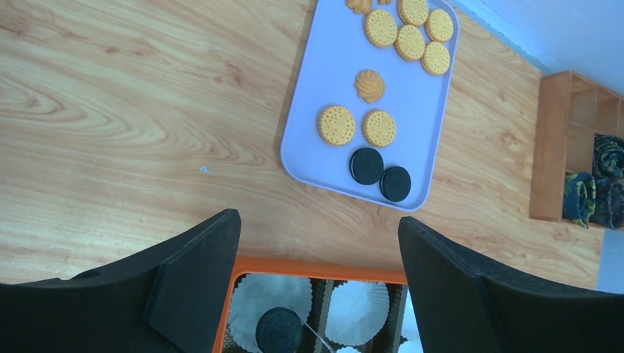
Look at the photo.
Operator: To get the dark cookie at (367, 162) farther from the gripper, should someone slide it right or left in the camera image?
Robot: right
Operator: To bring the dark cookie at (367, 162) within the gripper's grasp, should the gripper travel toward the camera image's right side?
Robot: yes
